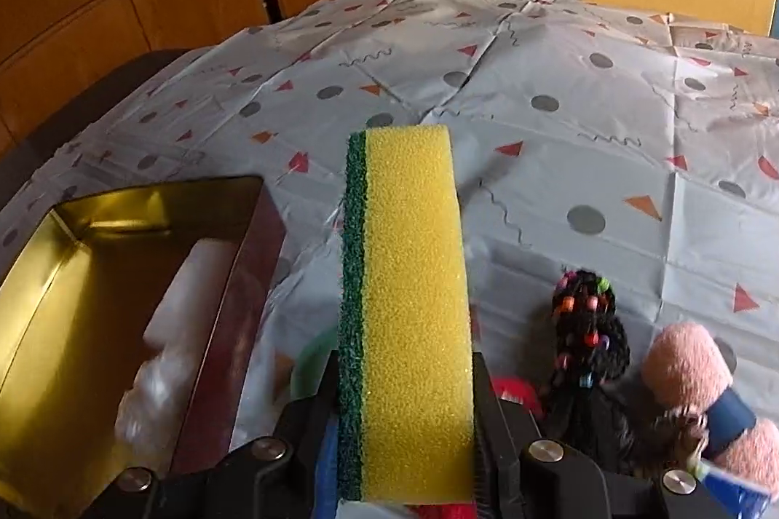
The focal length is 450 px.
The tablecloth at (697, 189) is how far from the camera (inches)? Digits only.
13.2

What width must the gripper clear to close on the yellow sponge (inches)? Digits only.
1.1

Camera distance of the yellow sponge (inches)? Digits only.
4.0

